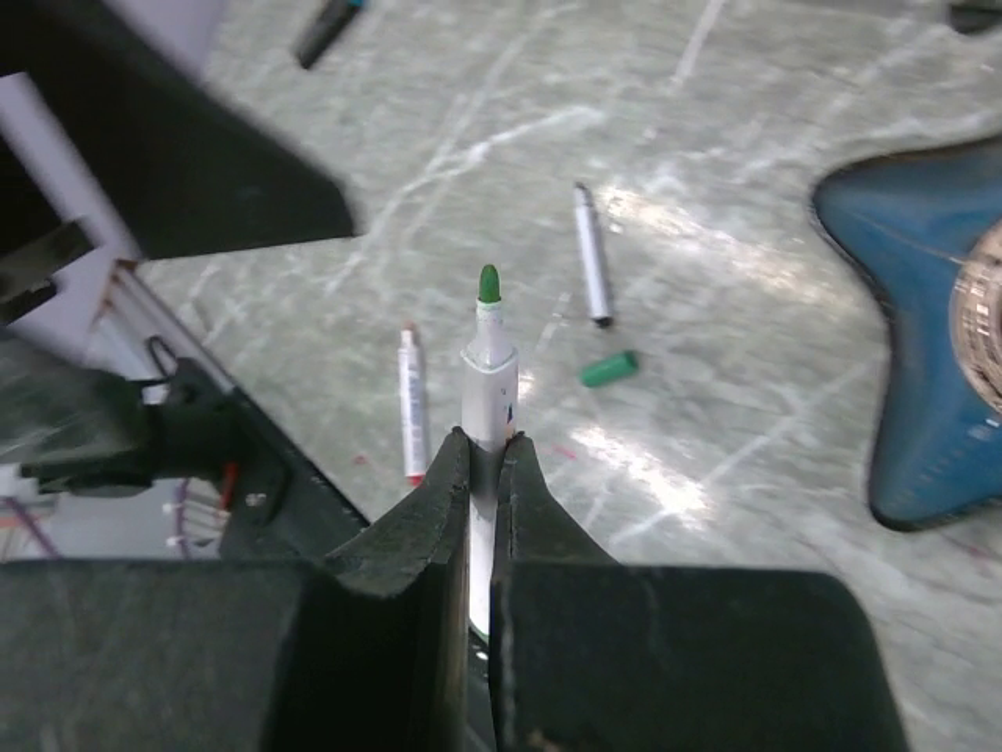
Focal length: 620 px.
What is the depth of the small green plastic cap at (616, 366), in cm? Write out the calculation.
Real size ≈ 3.3 cm
Opposite edges: (582, 380), (636, 359)
Size in the image = sqrt((636 - 582)^2 + (380 - 359)^2) = 58 px
Distance = focal length * real size / size in the image = 620 * 3.3 / 58 = 35.3 cm
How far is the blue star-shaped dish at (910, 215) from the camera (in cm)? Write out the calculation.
Real size ≈ 14.0 cm
Opposite edges: (904, 154), (965, 513)
Size in the image = sqrt((965 - 904)^2 + (513 - 154)^2) = 364 px
Distance = focal length * real size / size in the image = 620 * 14.0 / 364 = 23.8 cm
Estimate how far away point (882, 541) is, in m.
0.267
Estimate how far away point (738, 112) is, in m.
0.316
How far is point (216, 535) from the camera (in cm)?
54.0
